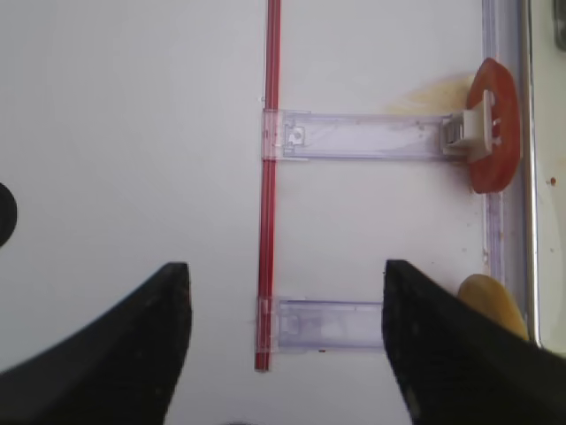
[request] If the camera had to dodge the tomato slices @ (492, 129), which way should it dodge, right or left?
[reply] left
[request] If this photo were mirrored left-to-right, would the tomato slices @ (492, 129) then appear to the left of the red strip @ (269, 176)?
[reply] yes
